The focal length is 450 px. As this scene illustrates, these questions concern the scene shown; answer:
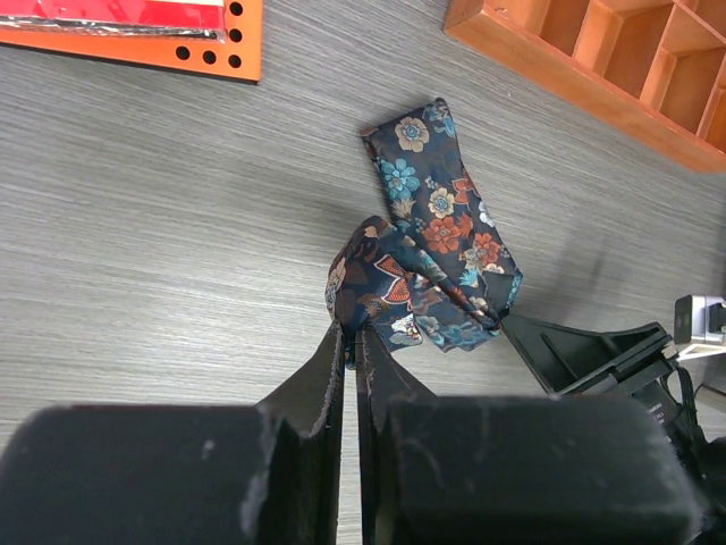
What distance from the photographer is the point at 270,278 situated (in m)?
0.330

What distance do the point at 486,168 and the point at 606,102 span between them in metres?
0.119

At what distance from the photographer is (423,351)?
39.9 centimetres

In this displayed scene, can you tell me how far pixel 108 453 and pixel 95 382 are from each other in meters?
0.319

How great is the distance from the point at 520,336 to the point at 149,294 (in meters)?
0.297

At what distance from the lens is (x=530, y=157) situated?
0.398 metres

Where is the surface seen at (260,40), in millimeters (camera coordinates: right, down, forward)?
(-64, -146, 274)

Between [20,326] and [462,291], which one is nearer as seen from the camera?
[20,326]

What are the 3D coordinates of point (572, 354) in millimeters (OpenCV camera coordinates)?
(172, 66, 367)

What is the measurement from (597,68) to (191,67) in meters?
0.349

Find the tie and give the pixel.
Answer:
[437, 226]

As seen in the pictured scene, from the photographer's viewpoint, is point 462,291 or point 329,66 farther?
point 462,291

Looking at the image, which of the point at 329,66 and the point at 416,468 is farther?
the point at 329,66

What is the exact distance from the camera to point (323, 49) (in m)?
0.310

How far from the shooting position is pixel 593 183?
0.435 m

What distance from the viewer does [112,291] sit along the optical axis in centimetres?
29.1

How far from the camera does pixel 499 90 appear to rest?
0.371 m

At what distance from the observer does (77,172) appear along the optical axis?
0.269 m
